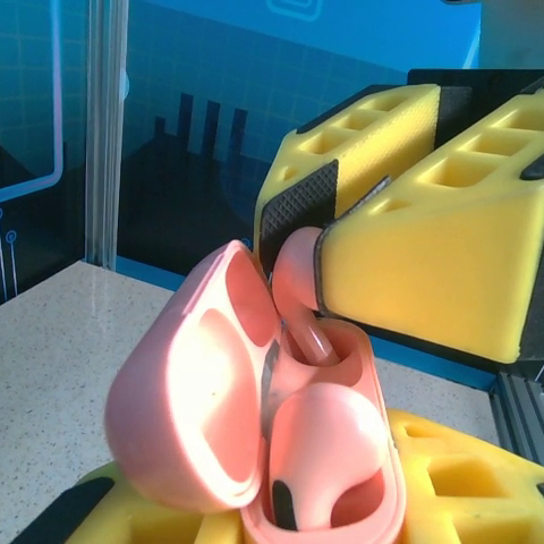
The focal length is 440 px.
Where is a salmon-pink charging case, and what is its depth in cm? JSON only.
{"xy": [187, 413], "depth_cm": 4.8}
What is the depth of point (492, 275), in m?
0.07
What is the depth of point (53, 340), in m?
0.56
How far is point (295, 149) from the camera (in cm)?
10.7
